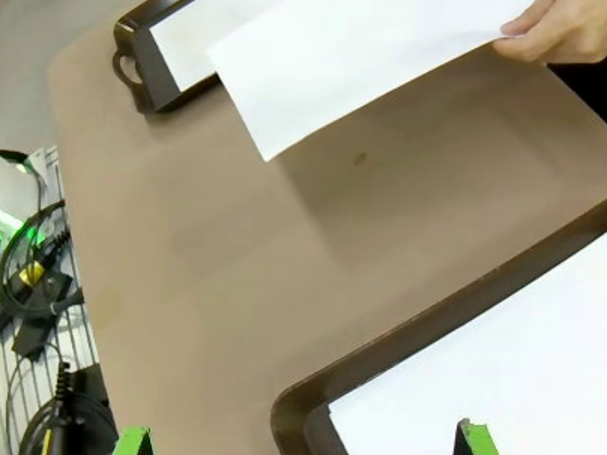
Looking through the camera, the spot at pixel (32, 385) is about 752 mm away.
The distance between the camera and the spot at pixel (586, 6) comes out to 375 mm.
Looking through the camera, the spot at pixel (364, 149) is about 583 mm away.
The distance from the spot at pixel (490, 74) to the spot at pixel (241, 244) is 339 mm.
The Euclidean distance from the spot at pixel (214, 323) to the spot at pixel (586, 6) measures 454 mm.
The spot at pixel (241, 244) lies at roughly 575 mm from the camera.
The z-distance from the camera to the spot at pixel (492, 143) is 536 mm.
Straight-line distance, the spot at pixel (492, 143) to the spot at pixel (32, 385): 733 mm.
